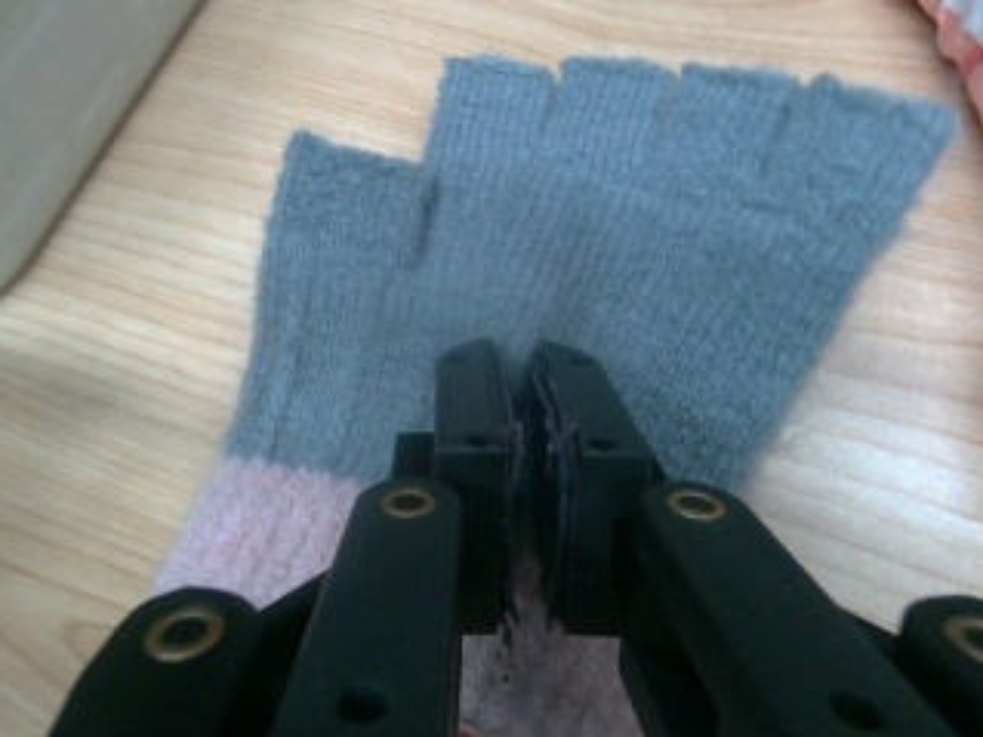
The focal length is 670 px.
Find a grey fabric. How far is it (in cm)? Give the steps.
Pixel: (645, 214)
Endpoints: (263, 265), (861, 276)
Span in the image = sqrt((861 - 263)^2 + (276 - 265)^2) = 598 px
Physical span: about 9.6 cm
Depth = focal length * physical span / span in the image = 670 * 9.6 / 598 = 10.8 cm
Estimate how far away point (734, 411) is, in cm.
10.3
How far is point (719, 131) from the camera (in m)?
0.102
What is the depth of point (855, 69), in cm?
17.4
